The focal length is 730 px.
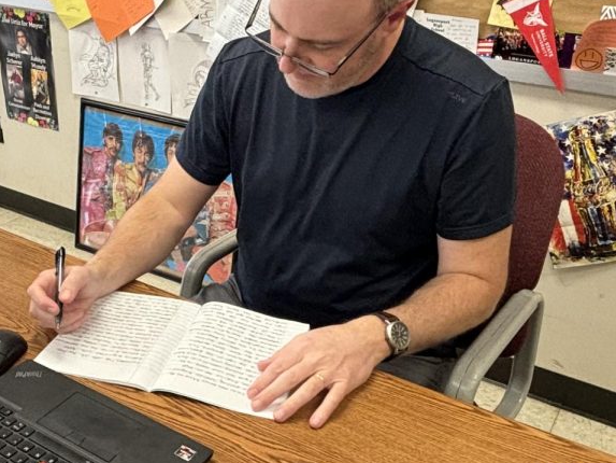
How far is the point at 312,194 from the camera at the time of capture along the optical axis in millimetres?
1283

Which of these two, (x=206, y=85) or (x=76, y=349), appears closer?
(x=76, y=349)

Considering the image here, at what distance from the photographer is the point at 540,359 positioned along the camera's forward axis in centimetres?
212

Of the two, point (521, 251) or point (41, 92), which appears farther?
point (41, 92)

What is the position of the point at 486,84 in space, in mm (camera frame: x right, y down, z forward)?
(271, -228, 1199)

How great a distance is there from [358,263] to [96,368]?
0.52 m

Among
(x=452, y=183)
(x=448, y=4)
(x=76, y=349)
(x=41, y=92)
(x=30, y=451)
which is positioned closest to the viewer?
(x=30, y=451)

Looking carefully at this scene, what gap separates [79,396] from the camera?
2.86ft

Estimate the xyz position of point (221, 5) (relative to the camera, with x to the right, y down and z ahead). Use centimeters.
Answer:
(-25, -65, 209)

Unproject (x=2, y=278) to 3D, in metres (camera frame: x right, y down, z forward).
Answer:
(-0.49, 0.08, 1.12)

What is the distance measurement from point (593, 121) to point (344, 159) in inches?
32.2

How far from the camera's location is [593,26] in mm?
1696

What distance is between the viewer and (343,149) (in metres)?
1.24

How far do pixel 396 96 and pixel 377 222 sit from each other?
0.21 meters

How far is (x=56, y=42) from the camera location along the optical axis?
2.45 m

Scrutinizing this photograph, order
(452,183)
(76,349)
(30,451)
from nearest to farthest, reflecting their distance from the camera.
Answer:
(30,451), (76,349), (452,183)

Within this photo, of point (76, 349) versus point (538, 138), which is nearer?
point (76, 349)

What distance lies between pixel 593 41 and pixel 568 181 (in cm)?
34

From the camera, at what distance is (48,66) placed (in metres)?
2.51

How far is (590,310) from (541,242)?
2.55 feet

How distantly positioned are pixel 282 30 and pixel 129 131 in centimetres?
148

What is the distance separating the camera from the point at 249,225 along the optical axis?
1.37 m

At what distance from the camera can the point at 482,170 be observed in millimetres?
1176
